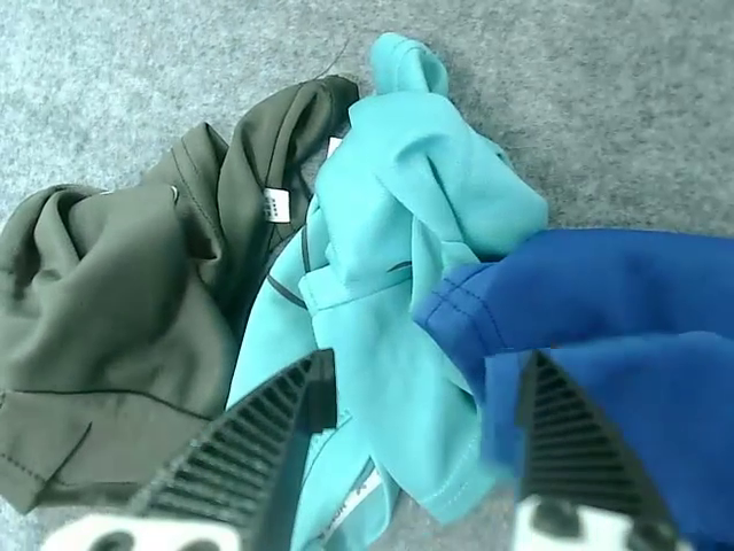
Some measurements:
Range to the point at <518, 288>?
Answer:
about 17.0 cm
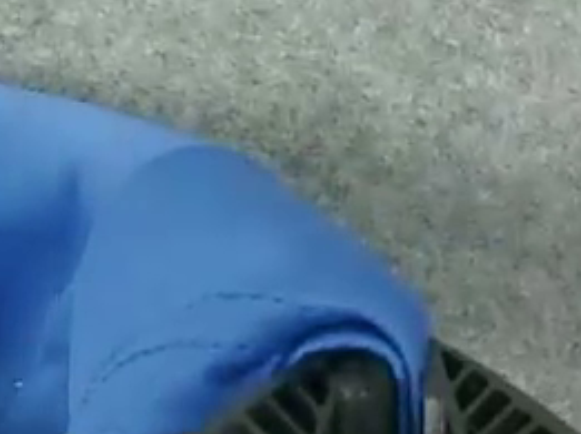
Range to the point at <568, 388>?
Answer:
about 32.5 cm
